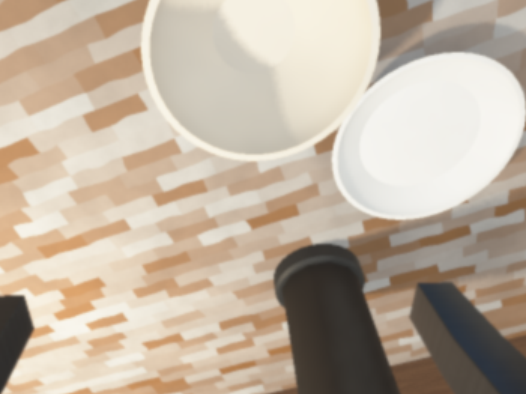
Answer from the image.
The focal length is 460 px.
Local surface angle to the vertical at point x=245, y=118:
39°
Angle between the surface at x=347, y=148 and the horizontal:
34°
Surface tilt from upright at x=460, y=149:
88°
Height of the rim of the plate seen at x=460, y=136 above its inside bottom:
1.5 centimeters
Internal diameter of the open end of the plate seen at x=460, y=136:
13.7 centimeters
